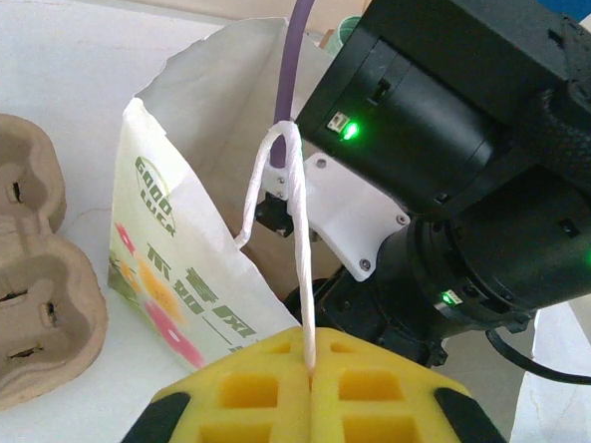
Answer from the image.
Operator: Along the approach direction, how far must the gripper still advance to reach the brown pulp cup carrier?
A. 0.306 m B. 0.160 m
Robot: B.
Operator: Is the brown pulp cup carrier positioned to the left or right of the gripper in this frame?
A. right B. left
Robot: B.
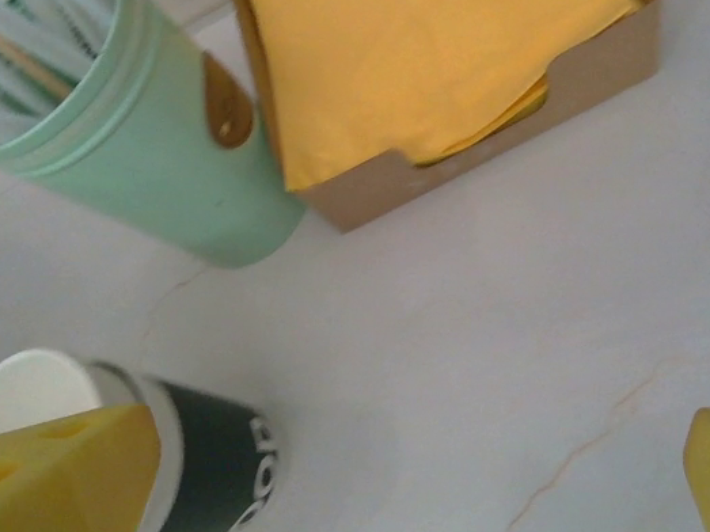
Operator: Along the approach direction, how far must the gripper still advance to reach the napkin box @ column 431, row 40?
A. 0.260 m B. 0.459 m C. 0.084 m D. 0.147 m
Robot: A.
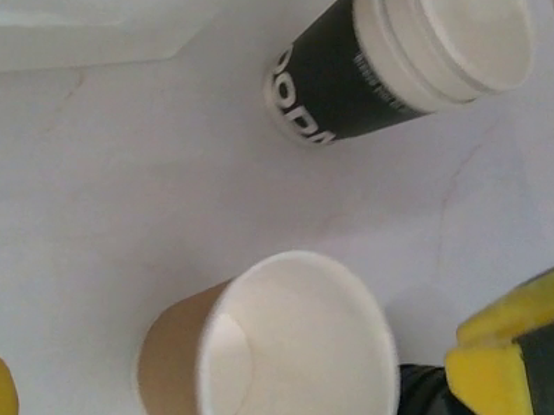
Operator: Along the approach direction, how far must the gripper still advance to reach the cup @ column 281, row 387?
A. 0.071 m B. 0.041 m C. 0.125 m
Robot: C.
